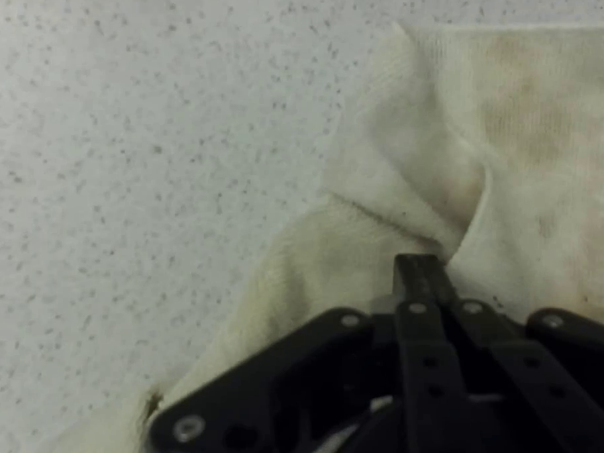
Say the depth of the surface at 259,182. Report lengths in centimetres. I'd estimate 18.9 cm.
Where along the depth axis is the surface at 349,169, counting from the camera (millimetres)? The surface at 349,169 sits about 183 mm away.
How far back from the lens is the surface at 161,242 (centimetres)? 18.6 cm or so.
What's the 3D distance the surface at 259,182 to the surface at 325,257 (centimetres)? It's about 4.0 cm.
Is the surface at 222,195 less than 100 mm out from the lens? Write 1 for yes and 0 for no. 0
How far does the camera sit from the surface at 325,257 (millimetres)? Approximately 175 mm.
